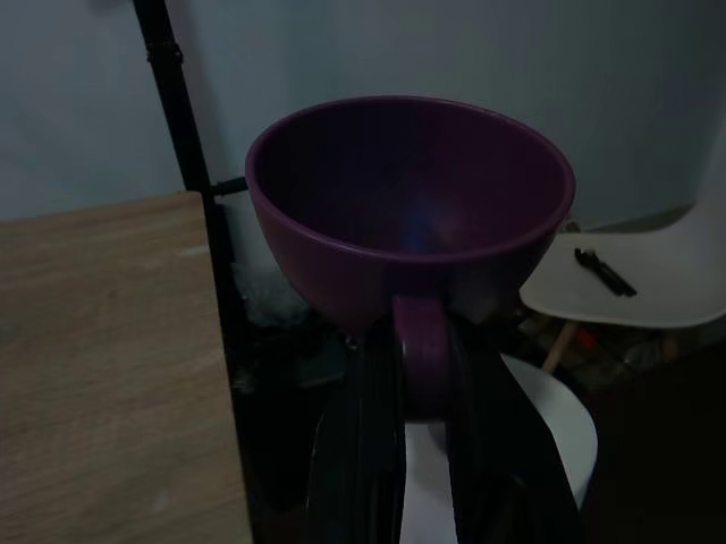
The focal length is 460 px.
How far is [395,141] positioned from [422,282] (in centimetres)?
9.1

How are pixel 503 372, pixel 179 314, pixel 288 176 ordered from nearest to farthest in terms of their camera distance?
pixel 503 372
pixel 288 176
pixel 179 314

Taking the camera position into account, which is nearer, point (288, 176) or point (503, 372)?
point (503, 372)

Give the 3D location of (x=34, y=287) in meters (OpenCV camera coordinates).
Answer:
(-0.323, 0.021, 0.451)

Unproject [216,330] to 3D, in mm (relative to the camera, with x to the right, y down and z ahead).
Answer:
(-121, 53, 378)

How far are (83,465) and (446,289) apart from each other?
26.3 centimetres

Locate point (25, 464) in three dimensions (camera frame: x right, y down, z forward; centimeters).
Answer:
(-19.4, 11.4, 26.4)

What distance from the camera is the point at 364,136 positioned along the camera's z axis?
168mm

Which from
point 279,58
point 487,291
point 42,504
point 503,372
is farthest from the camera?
point 279,58

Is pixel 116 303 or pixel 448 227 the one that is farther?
pixel 116 303

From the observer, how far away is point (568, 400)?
17.0 centimetres

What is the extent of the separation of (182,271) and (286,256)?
0.401m

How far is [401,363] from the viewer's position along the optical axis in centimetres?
8.5

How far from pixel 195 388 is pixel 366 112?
23.6 cm

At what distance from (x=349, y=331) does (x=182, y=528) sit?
17.1 cm

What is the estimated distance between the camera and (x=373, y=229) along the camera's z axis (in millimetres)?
180

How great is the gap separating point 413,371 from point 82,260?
0.515m

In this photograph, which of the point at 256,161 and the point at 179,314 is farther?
the point at 179,314

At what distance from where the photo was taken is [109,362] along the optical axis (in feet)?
1.141

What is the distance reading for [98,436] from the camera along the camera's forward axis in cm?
27.9

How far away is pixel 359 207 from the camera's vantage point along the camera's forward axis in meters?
0.176

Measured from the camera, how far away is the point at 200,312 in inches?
15.90

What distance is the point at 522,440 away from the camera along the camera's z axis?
0.069 metres
